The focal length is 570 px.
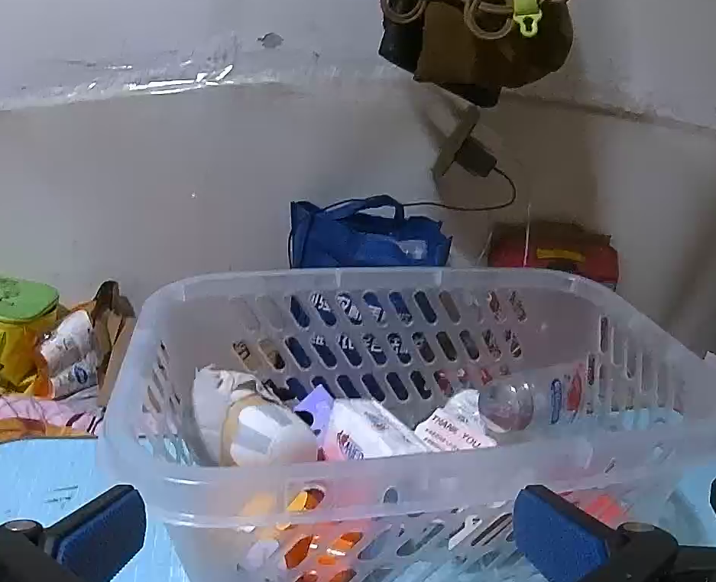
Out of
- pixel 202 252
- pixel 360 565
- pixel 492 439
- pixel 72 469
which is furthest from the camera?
pixel 202 252

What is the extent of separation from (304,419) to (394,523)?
0.389ft

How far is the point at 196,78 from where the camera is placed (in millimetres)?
896

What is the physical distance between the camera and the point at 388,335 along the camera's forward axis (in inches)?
14.04

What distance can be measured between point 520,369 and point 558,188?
2.440 ft

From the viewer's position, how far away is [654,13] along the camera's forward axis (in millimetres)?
915

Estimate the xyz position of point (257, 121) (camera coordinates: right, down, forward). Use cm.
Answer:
(-16.8, -29.1, 93.4)

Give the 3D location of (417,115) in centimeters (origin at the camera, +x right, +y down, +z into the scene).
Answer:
(10.5, -30.8, 96.2)

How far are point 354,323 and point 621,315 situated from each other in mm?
166

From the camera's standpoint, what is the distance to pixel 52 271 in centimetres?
97.4

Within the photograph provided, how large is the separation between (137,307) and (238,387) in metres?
0.82

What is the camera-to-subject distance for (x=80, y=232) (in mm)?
958

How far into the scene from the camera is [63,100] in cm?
87.1

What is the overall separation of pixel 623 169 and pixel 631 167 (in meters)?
0.02

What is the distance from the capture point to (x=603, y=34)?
36.57 inches

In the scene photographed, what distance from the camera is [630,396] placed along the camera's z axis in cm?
30.4

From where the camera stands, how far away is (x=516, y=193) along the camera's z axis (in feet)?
3.36

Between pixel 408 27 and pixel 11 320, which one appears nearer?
pixel 408 27

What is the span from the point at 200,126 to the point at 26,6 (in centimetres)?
41.2

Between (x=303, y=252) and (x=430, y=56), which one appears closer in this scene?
(x=430, y=56)

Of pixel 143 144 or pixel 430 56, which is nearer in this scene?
pixel 430 56

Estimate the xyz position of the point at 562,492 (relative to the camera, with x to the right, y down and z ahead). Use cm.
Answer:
(7.5, 7.0, 18.7)

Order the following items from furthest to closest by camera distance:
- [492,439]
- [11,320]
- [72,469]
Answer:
[11,320] → [72,469] → [492,439]
